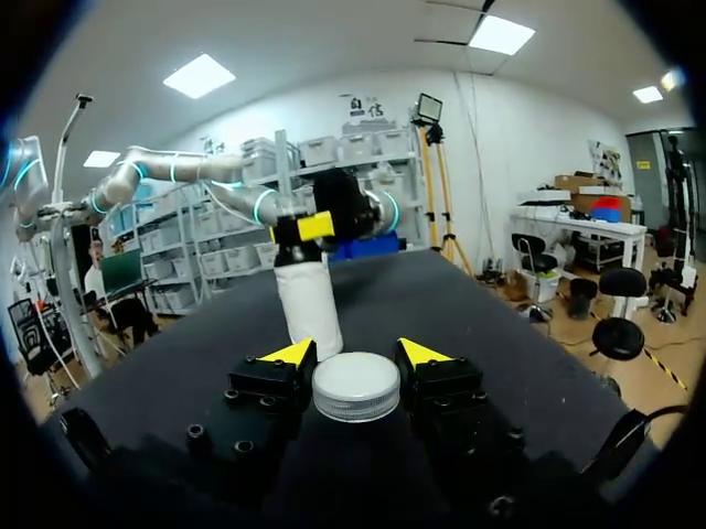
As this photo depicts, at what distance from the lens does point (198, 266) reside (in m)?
2.193

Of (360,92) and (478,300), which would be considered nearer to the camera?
(478,300)

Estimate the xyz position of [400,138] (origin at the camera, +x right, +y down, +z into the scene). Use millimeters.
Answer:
(340, -1027, 1687)

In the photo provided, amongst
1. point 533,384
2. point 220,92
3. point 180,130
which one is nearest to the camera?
point 533,384

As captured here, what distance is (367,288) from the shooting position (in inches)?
21.34

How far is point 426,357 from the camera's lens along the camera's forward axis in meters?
0.091

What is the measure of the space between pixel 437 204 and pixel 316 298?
2.137m

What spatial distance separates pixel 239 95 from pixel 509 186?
127.40 inches

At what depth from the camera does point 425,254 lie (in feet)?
2.683

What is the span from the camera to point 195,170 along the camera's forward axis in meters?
0.517

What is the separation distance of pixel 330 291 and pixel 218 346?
24.9 centimetres

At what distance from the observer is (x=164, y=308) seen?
2193 mm

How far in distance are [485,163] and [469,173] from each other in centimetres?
24.4

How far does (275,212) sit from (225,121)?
2.756 metres

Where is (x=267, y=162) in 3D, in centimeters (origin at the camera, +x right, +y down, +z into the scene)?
(-83.3, -91.9, 185.2)

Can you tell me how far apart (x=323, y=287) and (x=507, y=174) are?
2.606 m

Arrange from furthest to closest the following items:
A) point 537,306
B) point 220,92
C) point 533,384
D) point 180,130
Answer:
point 180,130 → point 220,92 → point 537,306 → point 533,384

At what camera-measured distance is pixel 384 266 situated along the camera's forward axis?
0.733 meters

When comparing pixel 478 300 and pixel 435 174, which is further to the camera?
pixel 435 174

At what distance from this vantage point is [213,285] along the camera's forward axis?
2.133 meters

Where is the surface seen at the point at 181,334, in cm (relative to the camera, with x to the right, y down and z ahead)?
(-39.4, 15.7, 38.6)

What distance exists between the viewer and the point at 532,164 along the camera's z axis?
1.935 m

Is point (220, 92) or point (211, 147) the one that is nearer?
point (220, 92)
